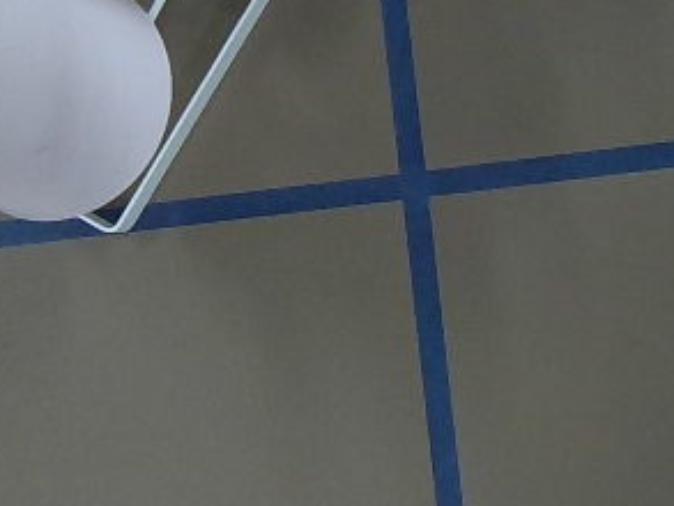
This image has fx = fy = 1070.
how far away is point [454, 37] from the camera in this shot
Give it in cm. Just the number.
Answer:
39.9
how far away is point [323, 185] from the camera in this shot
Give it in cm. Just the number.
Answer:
40.8
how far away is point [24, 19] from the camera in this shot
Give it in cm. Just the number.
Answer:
26.8
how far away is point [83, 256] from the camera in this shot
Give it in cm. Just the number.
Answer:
42.2
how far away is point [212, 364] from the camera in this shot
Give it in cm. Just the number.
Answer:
41.5
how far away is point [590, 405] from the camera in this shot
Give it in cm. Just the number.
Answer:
39.3
